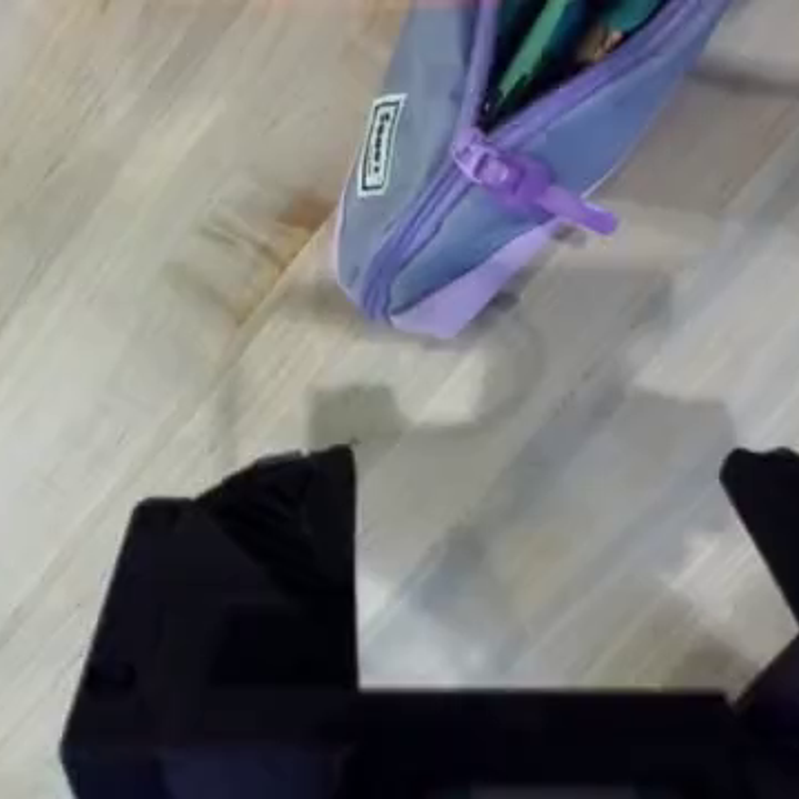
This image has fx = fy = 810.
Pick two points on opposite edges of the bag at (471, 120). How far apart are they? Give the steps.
Physical size ~ 9.2 cm
Edge pixels: (387, 78), (597, 183)
Size in the image = sqrt((597 - 387)**2 + (183 - 78)**2) = 235 px
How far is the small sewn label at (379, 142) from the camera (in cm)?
32.4
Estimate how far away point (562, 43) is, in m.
0.33
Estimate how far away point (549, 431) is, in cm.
37.4
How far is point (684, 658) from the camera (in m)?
0.38
